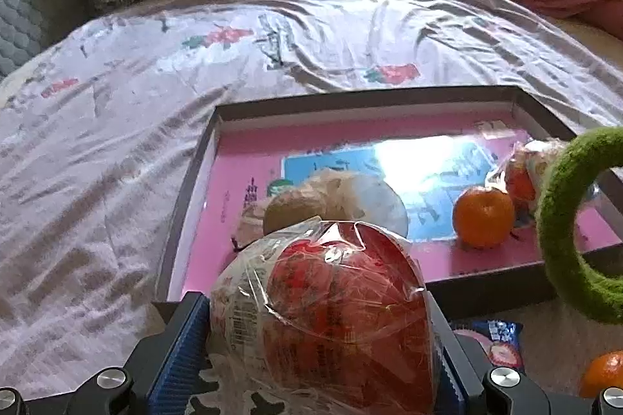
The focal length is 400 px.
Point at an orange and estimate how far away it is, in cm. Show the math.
Pixel: (484, 212)
Endpoints: (483, 186), (483, 248)
Apparent size = 248 - 186 = 62 px
True size ≈ 3.6 cm
Depth = focal length · true size / apparent size = 400 · 3.6 / 62 = 23.2 cm
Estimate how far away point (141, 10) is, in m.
0.815
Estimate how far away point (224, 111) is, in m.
0.357
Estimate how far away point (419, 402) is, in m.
0.081
